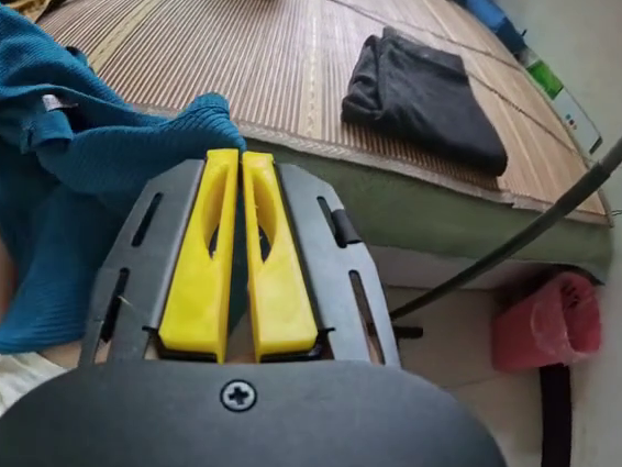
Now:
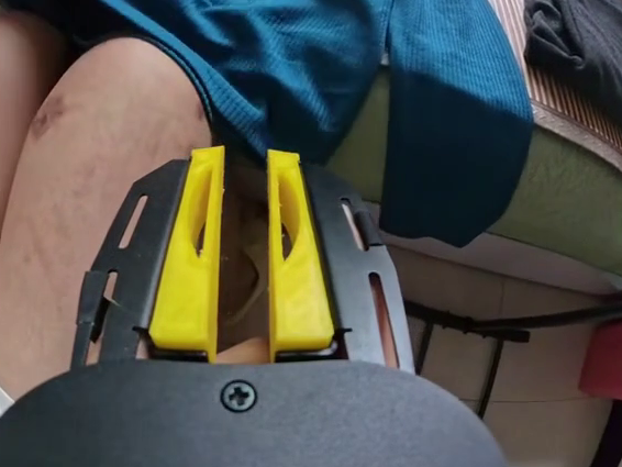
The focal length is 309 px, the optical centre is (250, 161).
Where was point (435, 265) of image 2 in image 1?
hidden
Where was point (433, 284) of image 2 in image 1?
hidden
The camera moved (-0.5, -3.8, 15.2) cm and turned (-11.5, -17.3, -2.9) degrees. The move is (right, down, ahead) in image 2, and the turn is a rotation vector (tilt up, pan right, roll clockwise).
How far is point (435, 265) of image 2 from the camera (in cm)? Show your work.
In image 1: hidden, so can't triangulate
Depth ≈ 56.2 cm
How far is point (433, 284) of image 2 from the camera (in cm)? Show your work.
In image 1: hidden, so can't triangulate
Depth ≈ 54.6 cm
